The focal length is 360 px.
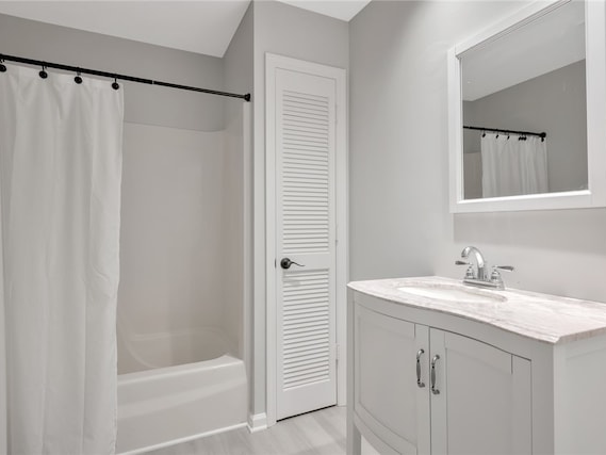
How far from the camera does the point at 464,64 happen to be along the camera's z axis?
5.15 feet

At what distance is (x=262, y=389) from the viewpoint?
207cm

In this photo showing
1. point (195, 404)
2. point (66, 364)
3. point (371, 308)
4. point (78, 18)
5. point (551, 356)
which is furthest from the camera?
point (78, 18)

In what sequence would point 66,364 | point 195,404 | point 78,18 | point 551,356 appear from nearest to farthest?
point 551,356, point 66,364, point 195,404, point 78,18

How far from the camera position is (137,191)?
257 centimetres

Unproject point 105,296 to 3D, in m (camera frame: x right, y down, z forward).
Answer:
(-0.96, 0.34, 1.72)

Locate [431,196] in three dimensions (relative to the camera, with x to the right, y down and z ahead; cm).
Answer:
(62, -15, 173)

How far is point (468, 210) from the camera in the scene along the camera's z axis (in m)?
1.52

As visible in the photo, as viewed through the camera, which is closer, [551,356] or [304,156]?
[551,356]

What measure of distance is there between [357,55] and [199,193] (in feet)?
4.88

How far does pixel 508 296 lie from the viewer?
126cm

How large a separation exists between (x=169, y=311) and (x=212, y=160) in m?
1.20

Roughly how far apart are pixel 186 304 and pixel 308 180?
4.50ft

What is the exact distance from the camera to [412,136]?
184 cm

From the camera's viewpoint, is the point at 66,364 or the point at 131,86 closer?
the point at 66,364

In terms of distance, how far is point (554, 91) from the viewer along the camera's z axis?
124cm

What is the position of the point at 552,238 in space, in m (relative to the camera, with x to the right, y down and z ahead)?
(0.85, 0.04, 1.24)

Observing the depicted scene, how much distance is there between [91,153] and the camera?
171 centimetres

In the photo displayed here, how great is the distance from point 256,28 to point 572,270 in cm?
194

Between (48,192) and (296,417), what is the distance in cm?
181

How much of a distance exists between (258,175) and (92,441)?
1556 millimetres

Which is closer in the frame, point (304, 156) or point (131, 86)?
point (304, 156)

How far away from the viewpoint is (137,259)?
2572 mm
